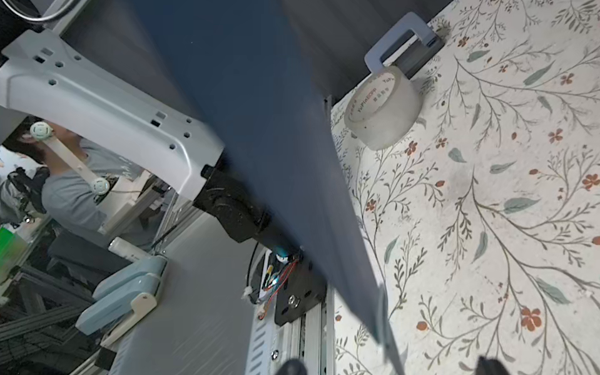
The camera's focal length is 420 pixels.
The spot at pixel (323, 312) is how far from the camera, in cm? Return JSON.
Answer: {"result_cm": 44.6}
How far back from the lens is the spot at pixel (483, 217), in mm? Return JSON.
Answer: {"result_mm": 336}
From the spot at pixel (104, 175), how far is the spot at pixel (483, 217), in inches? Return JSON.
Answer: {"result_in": 52.1}
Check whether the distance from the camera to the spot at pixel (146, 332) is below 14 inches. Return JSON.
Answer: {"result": false}
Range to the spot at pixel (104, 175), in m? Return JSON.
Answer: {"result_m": 1.443}
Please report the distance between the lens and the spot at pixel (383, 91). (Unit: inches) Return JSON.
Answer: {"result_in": 20.1}
